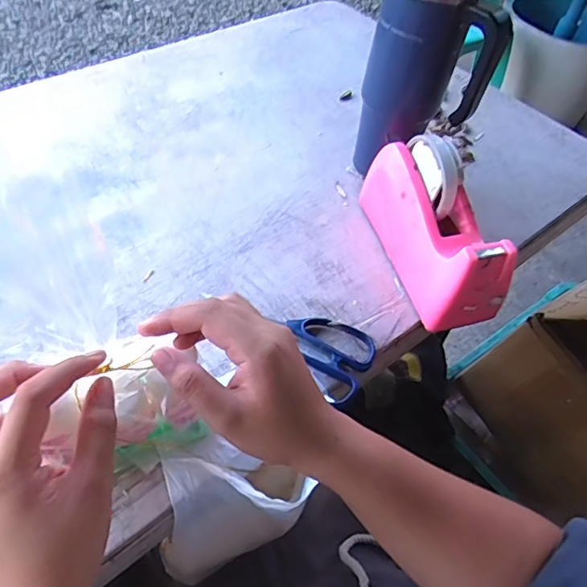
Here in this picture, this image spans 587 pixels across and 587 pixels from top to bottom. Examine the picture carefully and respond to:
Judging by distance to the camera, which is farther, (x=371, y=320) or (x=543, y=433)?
(x=543, y=433)

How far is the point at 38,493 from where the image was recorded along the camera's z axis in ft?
0.824

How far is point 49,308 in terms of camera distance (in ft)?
1.537

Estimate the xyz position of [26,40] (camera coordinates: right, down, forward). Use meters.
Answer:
(-1.074, -1.016, 2.071)

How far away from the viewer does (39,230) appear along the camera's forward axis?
1.698 feet

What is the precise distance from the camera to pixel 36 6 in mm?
2242

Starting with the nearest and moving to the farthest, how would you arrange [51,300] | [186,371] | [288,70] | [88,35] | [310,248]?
[186,371]
[51,300]
[310,248]
[288,70]
[88,35]

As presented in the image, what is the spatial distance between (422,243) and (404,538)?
0.260m

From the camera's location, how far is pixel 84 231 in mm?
524

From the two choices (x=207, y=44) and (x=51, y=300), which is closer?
(x=51, y=300)

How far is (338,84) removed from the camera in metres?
0.745

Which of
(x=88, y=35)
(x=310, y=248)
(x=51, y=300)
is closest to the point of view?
(x=51, y=300)

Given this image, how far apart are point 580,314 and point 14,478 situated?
2.280 feet

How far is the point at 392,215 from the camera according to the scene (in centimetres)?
51.4

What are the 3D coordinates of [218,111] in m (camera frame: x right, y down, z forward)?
(-0.100, -0.242, 0.685)

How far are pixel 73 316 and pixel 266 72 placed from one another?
18.73 inches

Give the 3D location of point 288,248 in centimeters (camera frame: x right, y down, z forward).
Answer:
(-0.5, -4.7, 53.8)

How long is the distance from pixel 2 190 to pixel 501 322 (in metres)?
1.253

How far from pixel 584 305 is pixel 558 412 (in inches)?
6.36

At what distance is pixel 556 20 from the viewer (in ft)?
5.929

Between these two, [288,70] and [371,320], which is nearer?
[371,320]

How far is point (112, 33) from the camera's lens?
216.9 centimetres

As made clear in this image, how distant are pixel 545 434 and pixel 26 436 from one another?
761 mm
